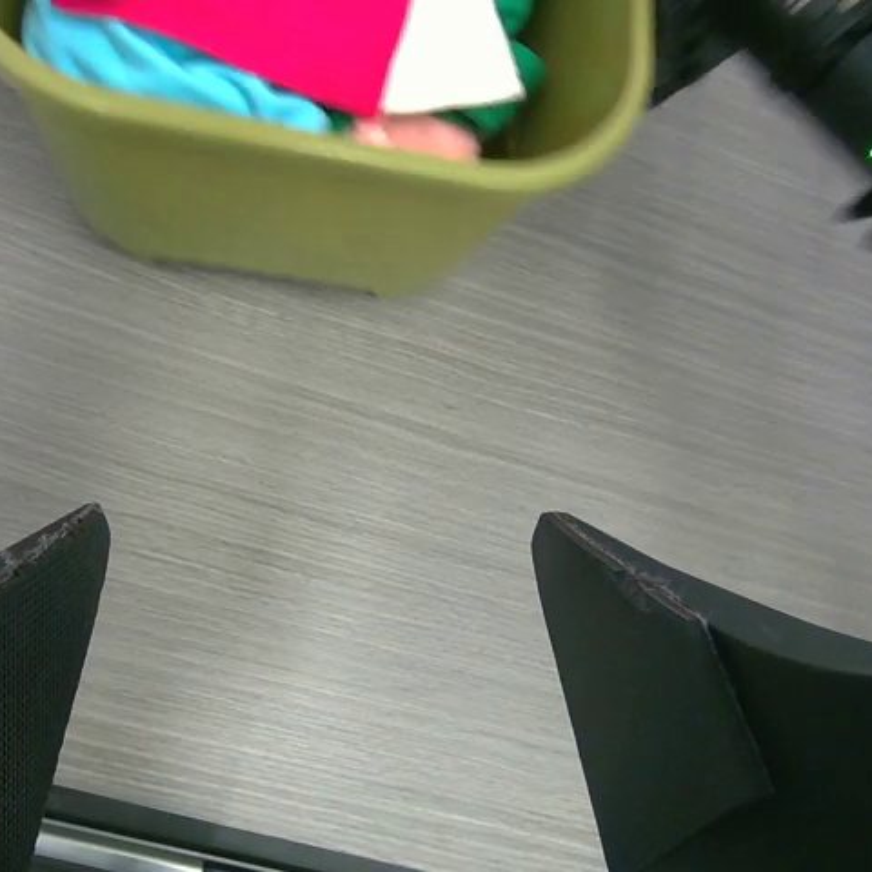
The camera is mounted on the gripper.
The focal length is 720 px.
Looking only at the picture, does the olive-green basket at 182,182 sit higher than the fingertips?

Yes

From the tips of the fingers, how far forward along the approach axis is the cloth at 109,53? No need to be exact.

23 centimetres

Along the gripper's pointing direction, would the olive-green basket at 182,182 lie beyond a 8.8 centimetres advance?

Yes

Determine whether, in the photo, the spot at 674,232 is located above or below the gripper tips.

Above

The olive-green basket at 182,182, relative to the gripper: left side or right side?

Left

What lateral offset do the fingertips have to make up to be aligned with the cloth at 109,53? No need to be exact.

Left by 9 centimetres

